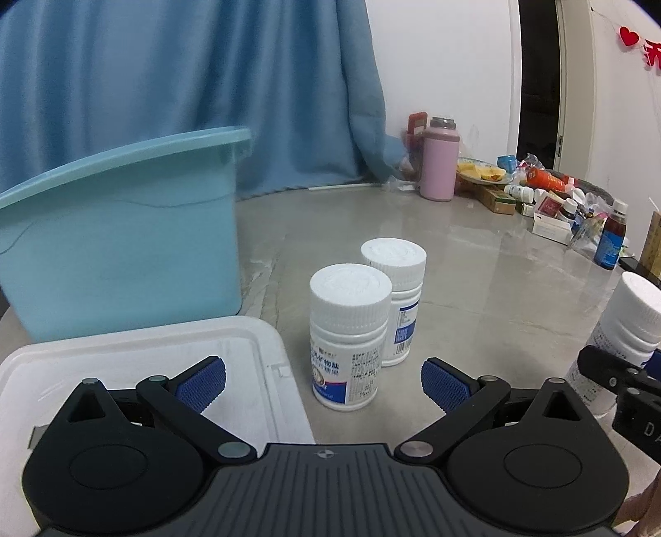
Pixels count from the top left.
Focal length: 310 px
### The point at (217, 287) or the point at (192, 105), which one's closer?
[A] the point at (217, 287)
[B] the point at (192, 105)
A

### What's the depth to the point at (89, 322)?
[A] 128 millimeters
[B] 72 millimeters
[C] 226 millimeters
[D] 400 millimeters
C

### distance from camera to the point at (180, 103)?
[A] 1155 millimeters
[B] 748 millimeters
[C] 313 millimeters
[D] 484 millimeters
D

### Pick the farther one: the point at (100, 372) or the point at (92, 101).
[A] the point at (100, 372)
[B] the point at (92, 101)
B

### how far away is the point at (180, 103) from the point at (217, 287)
[A] 469 millimeters
[B] 682 millimeters
A

### What's the camera's distance to the point at (538, 215)?
[A] 527 millimeters
[B] 1041 millimeters
[C] 2056 millimeters
A

### Tell me how far it is between the point at (192, 105) and the point at (92, 101).
[A] 270 millimeters
[B] 2730 millimeters
[C] 584 millimeters
[D] 1262 millimeters
A

